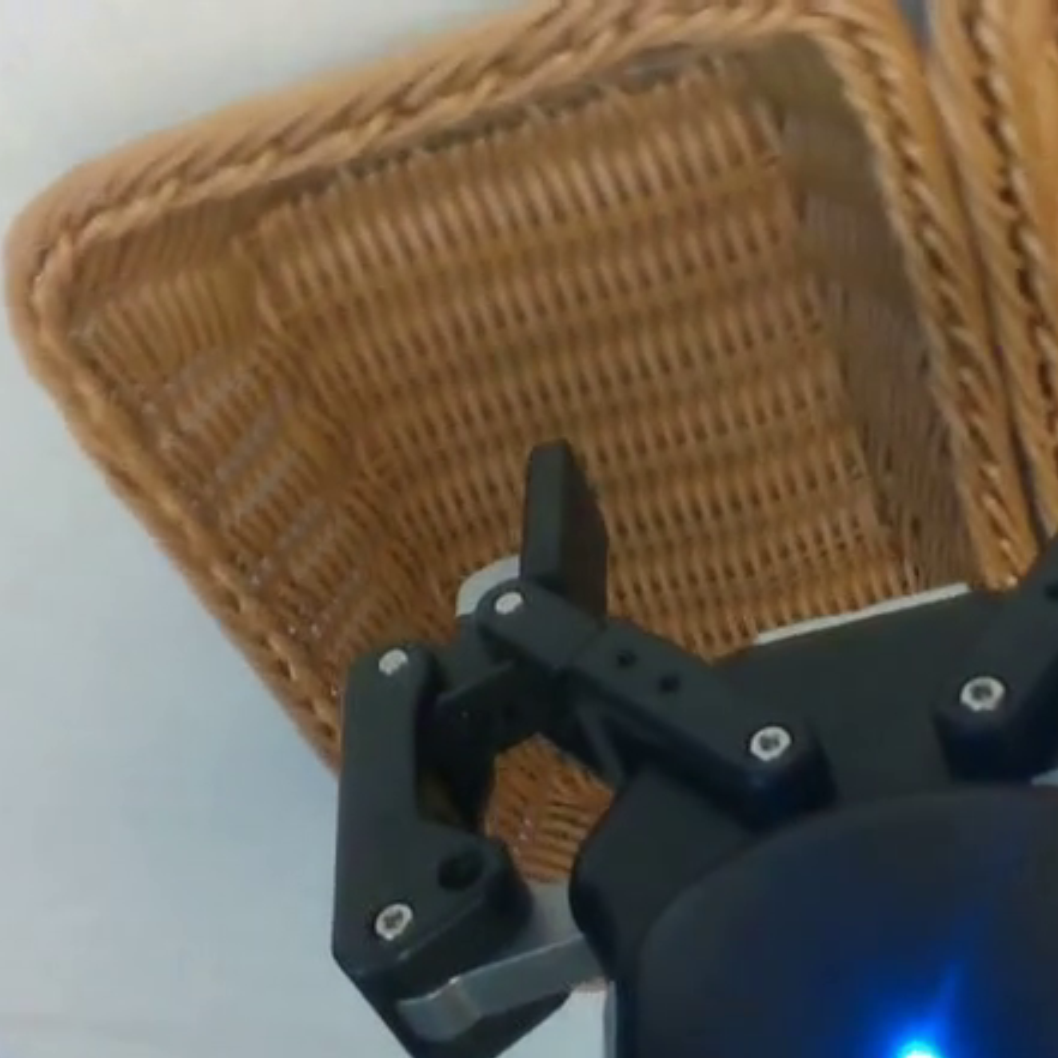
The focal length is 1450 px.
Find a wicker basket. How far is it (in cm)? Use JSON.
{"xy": [656, 233], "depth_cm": 35.8}
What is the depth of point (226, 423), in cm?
35.8
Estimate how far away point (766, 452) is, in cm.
40.1
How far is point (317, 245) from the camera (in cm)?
35.8
